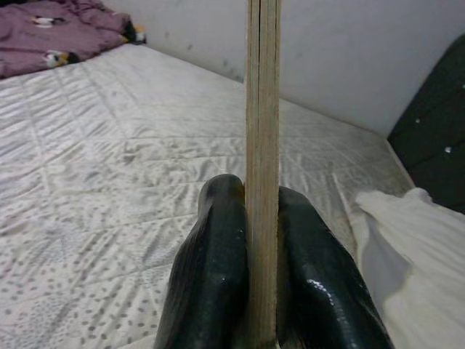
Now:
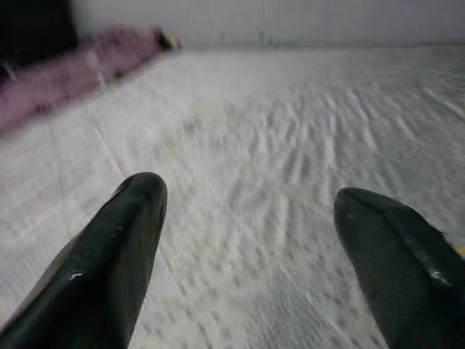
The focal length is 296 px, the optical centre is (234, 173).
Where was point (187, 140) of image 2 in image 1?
[123, 174]
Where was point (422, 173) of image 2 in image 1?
hidden
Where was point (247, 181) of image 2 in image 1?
[164, 238]
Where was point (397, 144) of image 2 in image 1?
hidden
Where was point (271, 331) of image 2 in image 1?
out of view
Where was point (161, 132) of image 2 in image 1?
[101, 156]
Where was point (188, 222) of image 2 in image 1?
[102, 271]
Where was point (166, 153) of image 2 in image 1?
[100, 185]
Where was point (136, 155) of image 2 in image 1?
[71, 178]
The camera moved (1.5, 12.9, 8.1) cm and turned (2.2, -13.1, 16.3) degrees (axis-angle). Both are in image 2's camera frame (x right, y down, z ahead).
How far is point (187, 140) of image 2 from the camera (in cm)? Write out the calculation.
In image 1: (123, 174)
Lens distortion: small
Without the rotation = (123, 174) rotated by (-2.2, 13.1, -16.3) degrees = (200, 205)
Shift in y = 205 - 140 = 65 px
Pixels from centre = 205 - 173 = 32 px
Depth = (focal length * move down - pixels from centre * move ahead) / shift = (296 * 12.9 - 32 * 8.1) / 65 = (3818.4 - 259.2) / 65 = 3559.2 / 65 = 54.8 cm
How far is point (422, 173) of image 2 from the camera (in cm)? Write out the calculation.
In image 1: hidden, so can't triangulate
Estimated depth: about 42.3 cm
